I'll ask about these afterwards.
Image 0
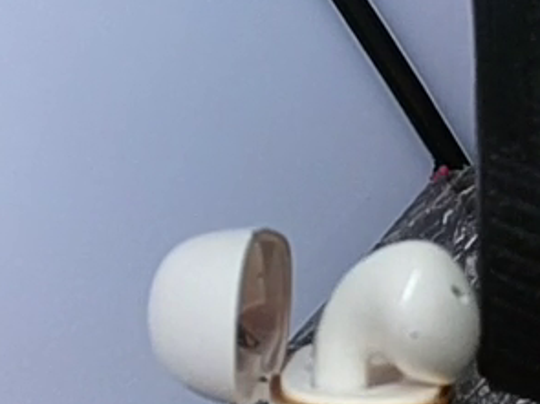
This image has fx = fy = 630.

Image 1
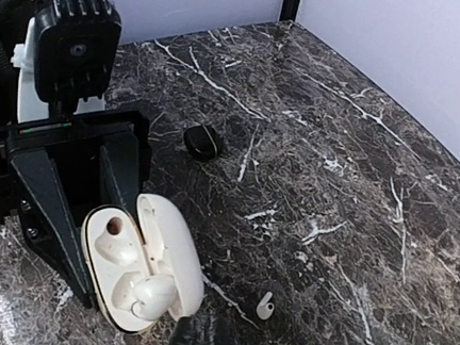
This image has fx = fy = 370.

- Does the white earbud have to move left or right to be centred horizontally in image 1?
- Right
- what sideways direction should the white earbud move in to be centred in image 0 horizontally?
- Left
